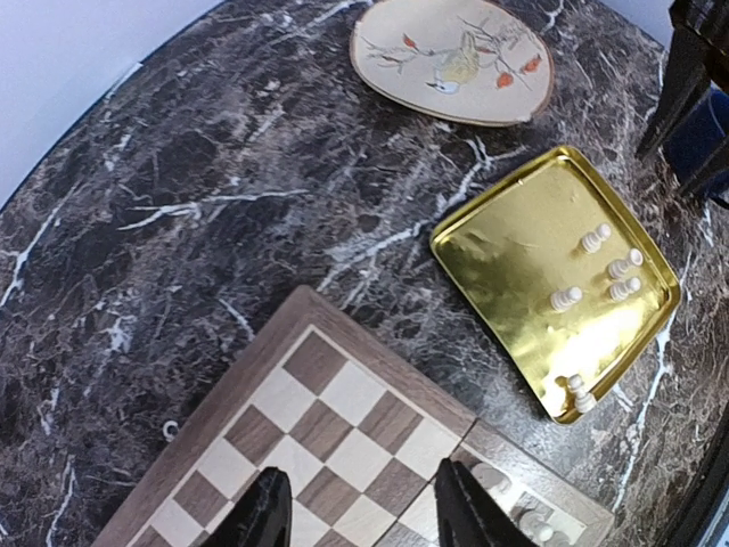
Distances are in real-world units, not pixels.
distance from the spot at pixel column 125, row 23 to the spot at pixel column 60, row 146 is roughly 6.2 inches
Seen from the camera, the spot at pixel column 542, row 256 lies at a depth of 11.0 inches.
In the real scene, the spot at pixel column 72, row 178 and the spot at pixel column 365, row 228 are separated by 11.9 inches, point to point.
